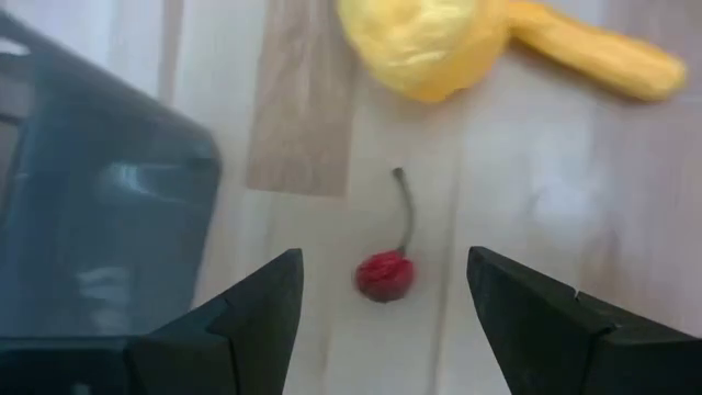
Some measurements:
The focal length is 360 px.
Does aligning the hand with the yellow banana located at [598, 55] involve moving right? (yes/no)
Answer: yes
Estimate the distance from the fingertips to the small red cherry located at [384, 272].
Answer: 20 millimetres
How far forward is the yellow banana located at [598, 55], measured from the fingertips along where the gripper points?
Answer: 31 millimetres
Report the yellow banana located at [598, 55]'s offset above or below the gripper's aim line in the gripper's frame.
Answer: up: 59 millimetres
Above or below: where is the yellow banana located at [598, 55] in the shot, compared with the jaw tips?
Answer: above
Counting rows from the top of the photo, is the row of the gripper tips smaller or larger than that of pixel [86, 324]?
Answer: smaller
